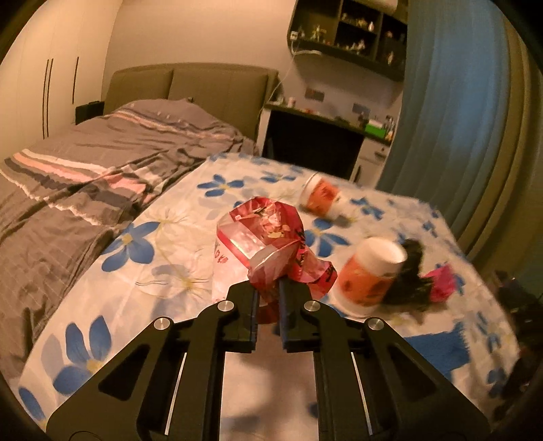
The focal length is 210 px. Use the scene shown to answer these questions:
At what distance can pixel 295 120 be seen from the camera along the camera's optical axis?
147.2 cm

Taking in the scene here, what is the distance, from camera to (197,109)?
137.5 centimetres

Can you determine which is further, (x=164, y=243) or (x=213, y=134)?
(x=213, y=134)

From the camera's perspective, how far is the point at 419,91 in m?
0.845

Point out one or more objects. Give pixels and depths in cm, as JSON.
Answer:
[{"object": "red snack wrapper", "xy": [267, 237], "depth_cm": 11.2}]

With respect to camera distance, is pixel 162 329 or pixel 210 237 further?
pixel 210 237

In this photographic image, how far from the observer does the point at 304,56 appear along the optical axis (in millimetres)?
1418

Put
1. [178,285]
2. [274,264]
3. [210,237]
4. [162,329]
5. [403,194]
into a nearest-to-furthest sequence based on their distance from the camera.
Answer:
1. [162,329]
2. [274,264]
3. [178,285]
4. [210,237]
5. [403,194]

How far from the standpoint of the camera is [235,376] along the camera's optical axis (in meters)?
0.132

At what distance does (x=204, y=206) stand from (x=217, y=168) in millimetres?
185

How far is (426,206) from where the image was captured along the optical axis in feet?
1.901

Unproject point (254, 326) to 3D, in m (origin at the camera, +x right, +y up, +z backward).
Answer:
(-0.006, -0.042, -0.070)

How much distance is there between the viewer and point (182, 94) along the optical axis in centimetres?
144.8

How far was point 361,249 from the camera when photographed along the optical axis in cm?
20.0

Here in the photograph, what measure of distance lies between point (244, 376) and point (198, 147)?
106.7 centimetres

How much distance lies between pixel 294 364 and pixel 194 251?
17.4cm

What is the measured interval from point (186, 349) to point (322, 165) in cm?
159.9

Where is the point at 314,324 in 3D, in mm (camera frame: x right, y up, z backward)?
(17, -41, -69)
